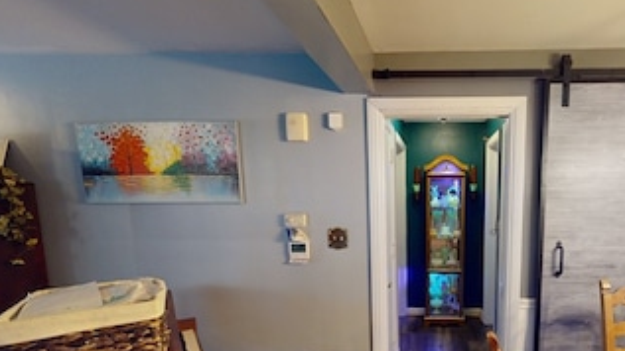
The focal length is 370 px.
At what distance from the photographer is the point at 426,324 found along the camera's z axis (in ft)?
11.7

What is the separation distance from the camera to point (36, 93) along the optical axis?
2912 millimetres

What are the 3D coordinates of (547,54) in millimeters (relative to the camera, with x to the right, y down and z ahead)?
(1405, -731, 1990)

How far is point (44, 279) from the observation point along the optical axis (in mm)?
2864

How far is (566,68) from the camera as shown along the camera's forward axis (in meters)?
1.89

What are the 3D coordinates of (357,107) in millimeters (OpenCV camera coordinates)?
(334, -389, 2319)

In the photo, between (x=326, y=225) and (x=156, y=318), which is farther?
(x=326, y=225)

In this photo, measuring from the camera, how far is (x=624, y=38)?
5.71 ft

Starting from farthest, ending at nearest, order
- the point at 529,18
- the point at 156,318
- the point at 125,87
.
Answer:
the point at 125,87 → the point at 529,18 → the point at 156,318

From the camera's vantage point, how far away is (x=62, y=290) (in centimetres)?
138

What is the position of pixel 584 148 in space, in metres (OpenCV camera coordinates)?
(1.63, -0.19, 1.86)

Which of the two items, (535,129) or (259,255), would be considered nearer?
(535,129)

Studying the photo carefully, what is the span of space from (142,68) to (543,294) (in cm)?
276

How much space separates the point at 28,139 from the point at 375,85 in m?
2.11

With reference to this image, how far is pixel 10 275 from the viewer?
272 cm

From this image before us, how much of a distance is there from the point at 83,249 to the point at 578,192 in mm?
3115

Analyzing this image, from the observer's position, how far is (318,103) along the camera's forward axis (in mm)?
2376

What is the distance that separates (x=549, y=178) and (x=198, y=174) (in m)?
2.13

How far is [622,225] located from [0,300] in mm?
3647

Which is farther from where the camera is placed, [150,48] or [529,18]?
[150,48]

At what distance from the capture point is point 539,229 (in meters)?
1.92

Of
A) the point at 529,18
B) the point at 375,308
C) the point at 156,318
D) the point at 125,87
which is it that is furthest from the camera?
the point at 125,87

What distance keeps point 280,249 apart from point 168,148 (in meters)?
0.88
